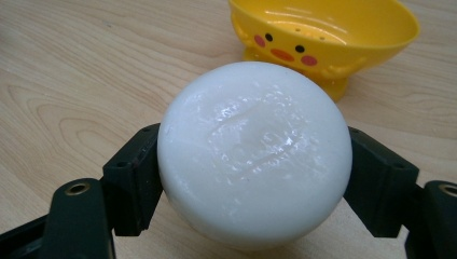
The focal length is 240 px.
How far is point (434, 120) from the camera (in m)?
0.163
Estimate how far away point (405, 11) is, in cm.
14.2
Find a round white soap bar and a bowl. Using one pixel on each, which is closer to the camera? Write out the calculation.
Round white soap bar: at (254, 147), depth ≈ 7.2 cm
Bowl: at (335, 32), depth ≈ 19.2 cm
Depths: 7.2 < 19.2
Answer: round white soap bar
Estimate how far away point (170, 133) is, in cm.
7.6
